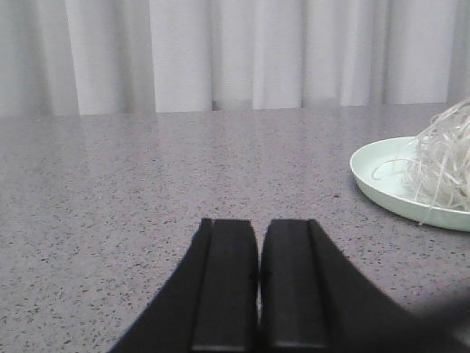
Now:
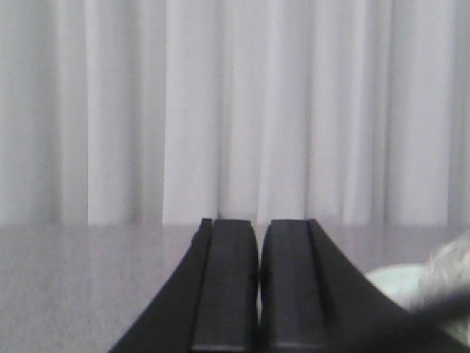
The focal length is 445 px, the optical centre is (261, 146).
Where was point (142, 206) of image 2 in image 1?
[133, 94]
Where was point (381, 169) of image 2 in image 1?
[381, 48]
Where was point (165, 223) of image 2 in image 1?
[158, 111]
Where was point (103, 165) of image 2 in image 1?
[87, 51]
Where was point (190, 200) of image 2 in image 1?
[182, 86]
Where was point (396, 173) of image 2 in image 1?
[397, 51]
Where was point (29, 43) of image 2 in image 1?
out of view
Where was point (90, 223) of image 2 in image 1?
[82, 113]
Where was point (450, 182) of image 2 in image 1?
[452, 58]
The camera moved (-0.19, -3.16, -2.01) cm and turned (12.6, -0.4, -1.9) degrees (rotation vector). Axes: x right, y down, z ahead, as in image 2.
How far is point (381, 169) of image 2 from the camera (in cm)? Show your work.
In image 1: (381, 48)
Lens distortion: small
Corrected for the turn = (381, 48) rotated by (-12.6, 0.4, 1.9) degrees = (383, 151)
Disparity in y = 151 - 169 = -18 px
Pixels from centre = 151 - 146 = 5 px
Depth = (focal length · move down - pixels from centre · move ahead) / disparity = (445 · (-3.16) - 5 · (-2.01)) / (-18) = (-1406.2 - (-10.05)) / (-18) = -1396.15 / (-18) = 77.6 cm
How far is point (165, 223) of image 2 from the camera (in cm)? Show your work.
In image 1: (158, 111)
Lens distortion: small
Corrected for the turn = (158, 111) rotated by (-12.6, 0.4, 1.9) degrees = (160, 206)
Disparity in y = 206 - 223 = -17 px
Pixels from centre = 206 - 146 = 60 px
Depth = (focal length · move down - pixels from centre · move ahead) / disparity = (445 · (-3.16) - 60 · (-2.01)) / (-17) = (-1406.2 - (-120.6)) / (-17) = -1285.6 / (-17) = 75.6 cm
